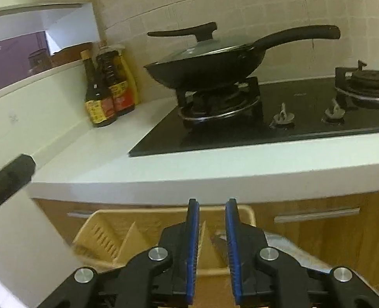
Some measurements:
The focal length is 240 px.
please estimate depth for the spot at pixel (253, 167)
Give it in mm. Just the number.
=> 335
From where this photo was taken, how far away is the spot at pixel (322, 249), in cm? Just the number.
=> 37.0
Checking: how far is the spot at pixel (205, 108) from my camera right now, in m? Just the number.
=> 0.582
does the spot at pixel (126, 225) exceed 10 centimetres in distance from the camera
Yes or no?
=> yes
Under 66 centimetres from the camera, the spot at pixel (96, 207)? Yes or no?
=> yes
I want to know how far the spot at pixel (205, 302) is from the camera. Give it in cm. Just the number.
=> 20.7
